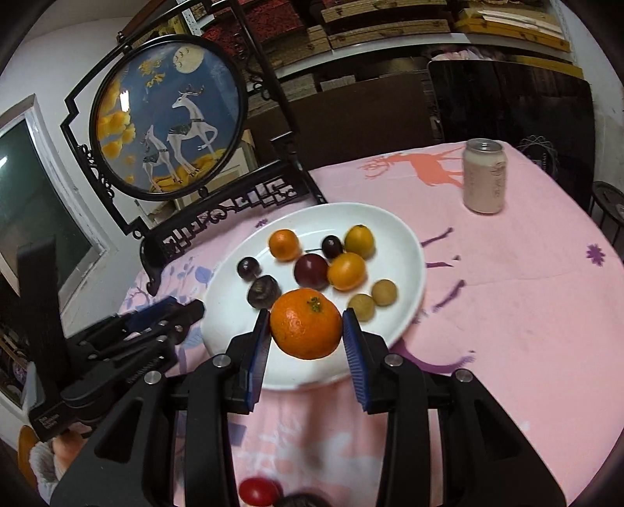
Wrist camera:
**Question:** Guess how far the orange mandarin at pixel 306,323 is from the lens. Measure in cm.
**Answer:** 10.8

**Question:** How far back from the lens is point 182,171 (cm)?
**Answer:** 36.5

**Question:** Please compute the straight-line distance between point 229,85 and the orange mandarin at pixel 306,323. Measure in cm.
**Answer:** 38.8

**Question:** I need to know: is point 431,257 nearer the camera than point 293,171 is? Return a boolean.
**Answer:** true

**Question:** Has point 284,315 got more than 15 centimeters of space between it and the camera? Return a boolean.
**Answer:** false

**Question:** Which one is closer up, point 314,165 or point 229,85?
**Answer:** point 229,85

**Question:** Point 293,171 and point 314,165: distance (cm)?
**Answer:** 75.0

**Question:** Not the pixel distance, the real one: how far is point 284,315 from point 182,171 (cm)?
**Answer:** 37.4

